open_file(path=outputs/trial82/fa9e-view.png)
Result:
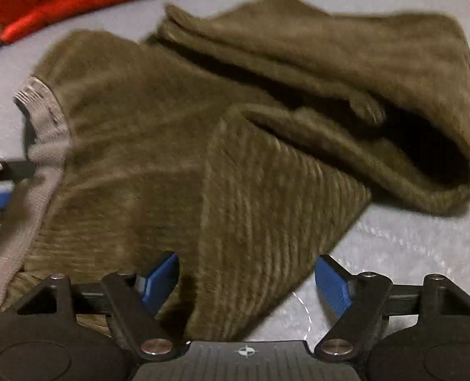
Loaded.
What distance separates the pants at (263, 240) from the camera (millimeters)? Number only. 161
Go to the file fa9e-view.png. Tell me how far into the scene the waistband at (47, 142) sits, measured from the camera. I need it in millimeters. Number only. 253
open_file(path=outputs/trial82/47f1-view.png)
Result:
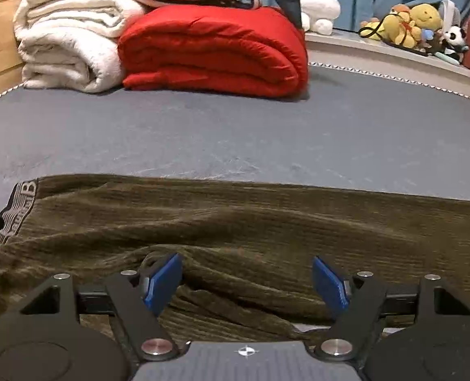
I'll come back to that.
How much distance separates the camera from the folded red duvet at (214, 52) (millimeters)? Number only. 788
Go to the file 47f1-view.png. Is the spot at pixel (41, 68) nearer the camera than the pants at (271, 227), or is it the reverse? pants at (271, 227)
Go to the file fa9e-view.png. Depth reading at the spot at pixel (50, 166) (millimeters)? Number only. 237
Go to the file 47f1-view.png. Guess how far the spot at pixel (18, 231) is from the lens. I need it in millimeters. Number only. 337
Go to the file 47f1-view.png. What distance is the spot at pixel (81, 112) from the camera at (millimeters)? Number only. 769
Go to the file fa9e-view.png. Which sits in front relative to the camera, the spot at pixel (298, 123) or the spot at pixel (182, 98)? spot at pixel (298, 123)
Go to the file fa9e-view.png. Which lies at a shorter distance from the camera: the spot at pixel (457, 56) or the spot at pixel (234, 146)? spot at pixel (234, 146)
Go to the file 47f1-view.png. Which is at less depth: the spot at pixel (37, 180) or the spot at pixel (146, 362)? spot at pixel (146, 362)
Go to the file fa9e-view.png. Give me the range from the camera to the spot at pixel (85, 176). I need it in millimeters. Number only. 232
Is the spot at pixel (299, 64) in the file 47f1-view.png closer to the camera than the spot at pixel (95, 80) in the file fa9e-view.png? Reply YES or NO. NO.
